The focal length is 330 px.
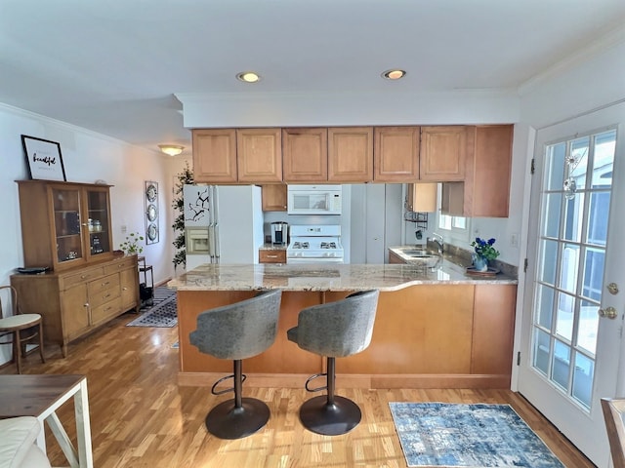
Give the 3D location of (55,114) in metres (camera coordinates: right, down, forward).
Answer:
(-2.62, -1.22, 3.38)

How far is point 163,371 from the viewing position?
296 cm

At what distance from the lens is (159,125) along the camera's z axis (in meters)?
3.80

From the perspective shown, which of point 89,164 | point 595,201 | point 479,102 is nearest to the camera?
point 595,201

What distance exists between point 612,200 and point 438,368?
1.68 meters

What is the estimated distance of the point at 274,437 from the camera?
212 cm

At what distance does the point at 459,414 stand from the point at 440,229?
7.64 feet

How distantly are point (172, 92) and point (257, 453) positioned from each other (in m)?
2.65

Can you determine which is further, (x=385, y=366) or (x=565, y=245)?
(x=385, y=366)

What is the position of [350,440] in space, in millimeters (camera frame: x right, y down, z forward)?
(237, 1301, 2086)

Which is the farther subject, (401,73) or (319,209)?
(319,209)

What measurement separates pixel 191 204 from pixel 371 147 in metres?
2.83

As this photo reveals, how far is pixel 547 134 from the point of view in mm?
2281

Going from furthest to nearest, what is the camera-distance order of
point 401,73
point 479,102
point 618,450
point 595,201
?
point 479,102
point 401,73
point 595,201
point 618,450

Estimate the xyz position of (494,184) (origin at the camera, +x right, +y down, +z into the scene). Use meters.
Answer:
(1.52, -0.41, 2.76)

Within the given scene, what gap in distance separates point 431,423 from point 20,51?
11.3ft

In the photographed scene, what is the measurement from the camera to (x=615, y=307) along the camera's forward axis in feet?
5.64

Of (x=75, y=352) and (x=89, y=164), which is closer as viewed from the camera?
(x=75, y=352)

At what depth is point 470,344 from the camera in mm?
2666

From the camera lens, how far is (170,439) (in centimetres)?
210

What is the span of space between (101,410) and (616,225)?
135 inches

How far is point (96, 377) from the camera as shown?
2857mm

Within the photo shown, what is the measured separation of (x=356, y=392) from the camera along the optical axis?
8.60 feet
